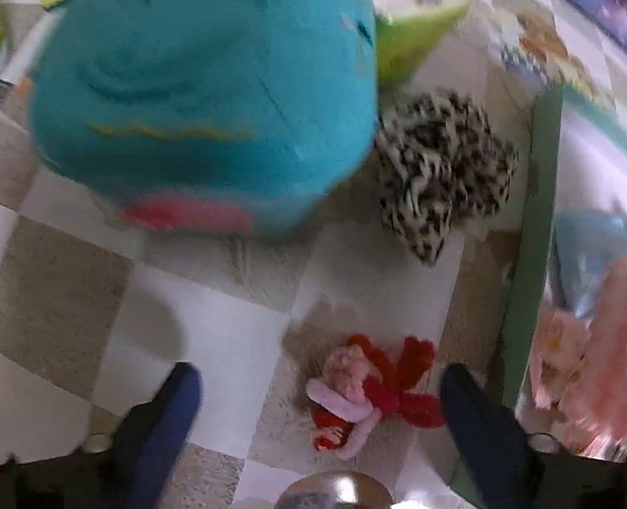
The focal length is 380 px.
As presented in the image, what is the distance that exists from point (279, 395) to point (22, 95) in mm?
198

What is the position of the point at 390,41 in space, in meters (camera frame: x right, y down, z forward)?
(0.029, -0.081, 0.123)

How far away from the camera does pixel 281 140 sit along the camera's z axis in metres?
0.067

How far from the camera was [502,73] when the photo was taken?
0.194m

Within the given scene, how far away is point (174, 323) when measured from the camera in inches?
5.38

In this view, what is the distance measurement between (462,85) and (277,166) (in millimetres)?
167

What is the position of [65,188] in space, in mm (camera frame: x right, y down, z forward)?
(-109, -30, 137)

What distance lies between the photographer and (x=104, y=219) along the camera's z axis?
138 millimetres

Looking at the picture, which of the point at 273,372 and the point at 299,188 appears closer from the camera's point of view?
the point at 299,188

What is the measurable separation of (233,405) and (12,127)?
173mm

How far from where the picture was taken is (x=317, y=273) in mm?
151

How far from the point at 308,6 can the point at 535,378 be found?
0.552ft

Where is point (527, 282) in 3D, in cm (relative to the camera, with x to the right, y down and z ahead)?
(9.7, 1.2, 15.0)

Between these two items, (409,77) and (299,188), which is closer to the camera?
(299,188)

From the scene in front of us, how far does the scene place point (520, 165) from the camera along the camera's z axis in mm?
182

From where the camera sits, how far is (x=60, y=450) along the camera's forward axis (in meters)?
0.116

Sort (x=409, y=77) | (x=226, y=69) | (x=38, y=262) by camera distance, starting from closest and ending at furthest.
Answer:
(x=226, y=69), (x=38, y=262), (x=409, y=77)

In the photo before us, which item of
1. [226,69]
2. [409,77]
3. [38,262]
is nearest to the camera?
[226,69]

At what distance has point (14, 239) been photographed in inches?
5.04

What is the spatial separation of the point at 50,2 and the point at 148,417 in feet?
0.757

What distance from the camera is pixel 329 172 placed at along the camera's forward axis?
0.238ft

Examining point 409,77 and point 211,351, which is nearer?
point 211,351
